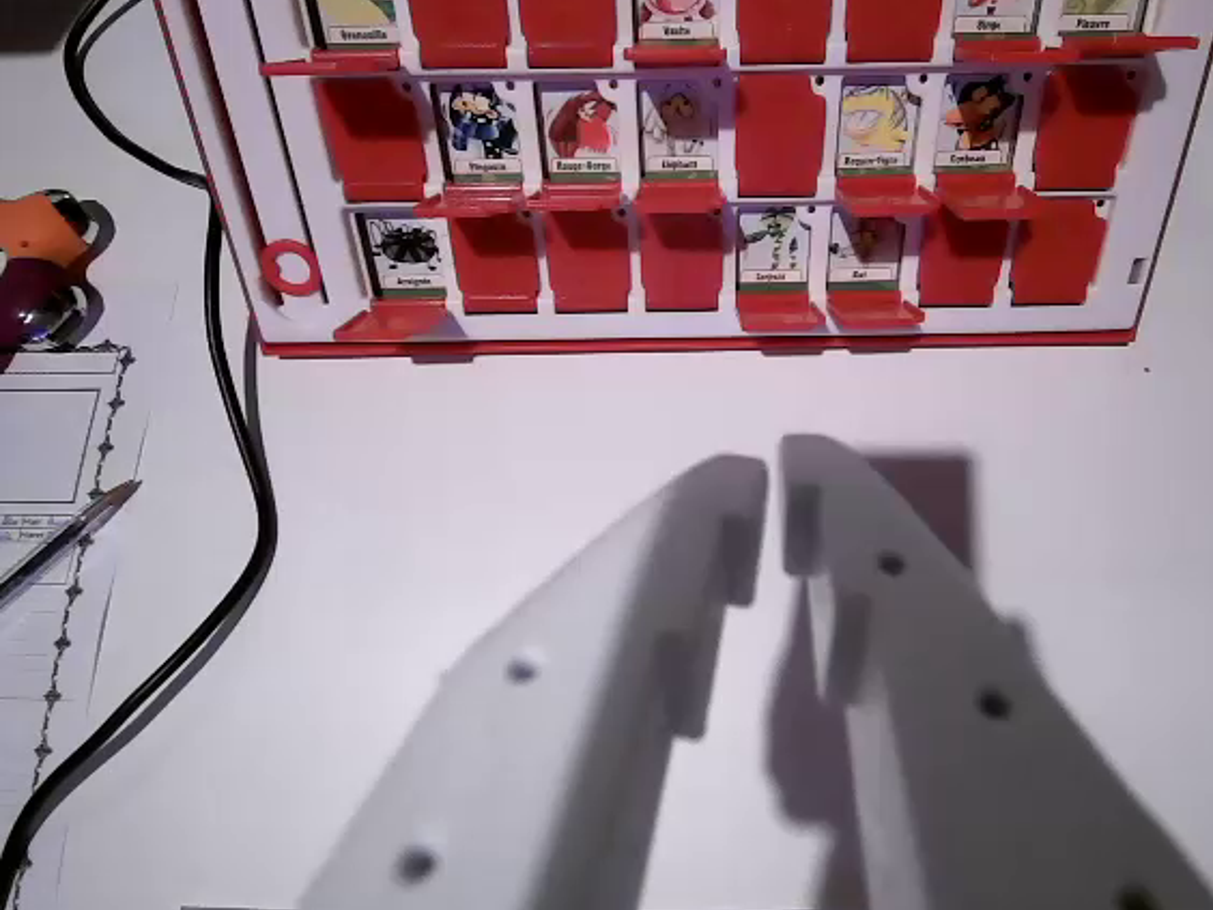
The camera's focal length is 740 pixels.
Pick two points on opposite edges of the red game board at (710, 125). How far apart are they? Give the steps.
Actual span ≈ 31.4 cm
Endpoints: (194, 125), (1192, 125)
Apparent span = 1192 − 194 = 998 px
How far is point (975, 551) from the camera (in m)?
0.248
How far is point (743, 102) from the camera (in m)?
0.233
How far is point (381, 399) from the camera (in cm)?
27.5
